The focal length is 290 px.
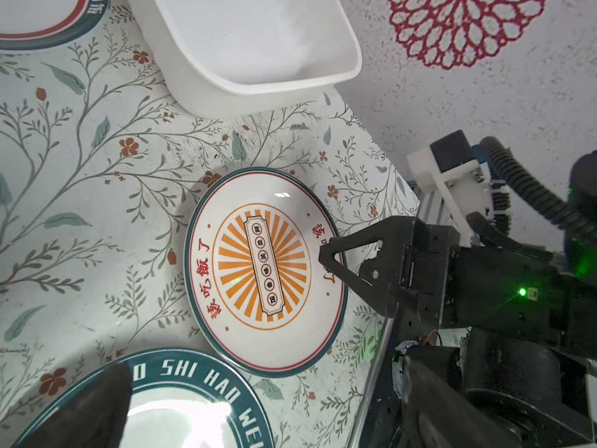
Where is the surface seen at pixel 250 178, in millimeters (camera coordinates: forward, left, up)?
(287, 51, 44)

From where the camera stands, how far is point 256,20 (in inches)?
13.64

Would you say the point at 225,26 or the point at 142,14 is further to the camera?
the point at 225,26

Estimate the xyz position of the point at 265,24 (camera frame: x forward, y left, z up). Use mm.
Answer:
(354, 43, 237)

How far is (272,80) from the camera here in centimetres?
34.6

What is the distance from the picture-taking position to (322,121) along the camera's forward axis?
0.394 metres

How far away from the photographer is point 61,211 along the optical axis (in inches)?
7.42

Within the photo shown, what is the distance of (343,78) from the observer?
1.039 ft

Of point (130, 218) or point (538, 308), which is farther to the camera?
point (130, 218)

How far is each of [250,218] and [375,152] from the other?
0.255 m

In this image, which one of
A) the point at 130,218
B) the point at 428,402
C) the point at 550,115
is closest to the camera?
the point at 428,402

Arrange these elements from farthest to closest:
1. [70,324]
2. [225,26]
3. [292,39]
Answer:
[292,39]
[225,26]
[70,324]

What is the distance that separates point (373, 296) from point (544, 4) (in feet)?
1.228

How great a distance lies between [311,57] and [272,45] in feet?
0.178

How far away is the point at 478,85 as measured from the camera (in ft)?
1.373

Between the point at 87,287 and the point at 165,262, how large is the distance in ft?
0.180

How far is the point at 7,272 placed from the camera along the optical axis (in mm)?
164

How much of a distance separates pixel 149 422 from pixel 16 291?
0.390 ft

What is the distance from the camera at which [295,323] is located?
0.287 m

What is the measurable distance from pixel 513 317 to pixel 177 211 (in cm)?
24.8

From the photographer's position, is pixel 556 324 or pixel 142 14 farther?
pixel 142 14

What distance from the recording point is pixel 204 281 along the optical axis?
237 millimetres

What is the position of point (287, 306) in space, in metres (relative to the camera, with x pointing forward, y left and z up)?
(0.288, 0.013, -0.076)
